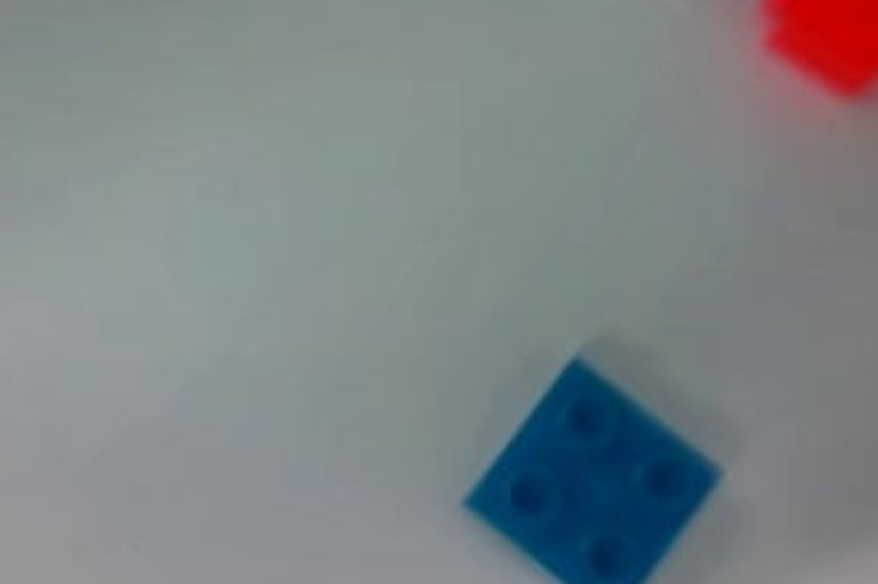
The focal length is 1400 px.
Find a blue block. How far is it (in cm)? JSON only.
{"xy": [594, 488], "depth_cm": 23.4}
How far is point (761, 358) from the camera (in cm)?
24.6
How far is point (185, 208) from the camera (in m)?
0.250
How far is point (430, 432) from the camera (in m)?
0.243
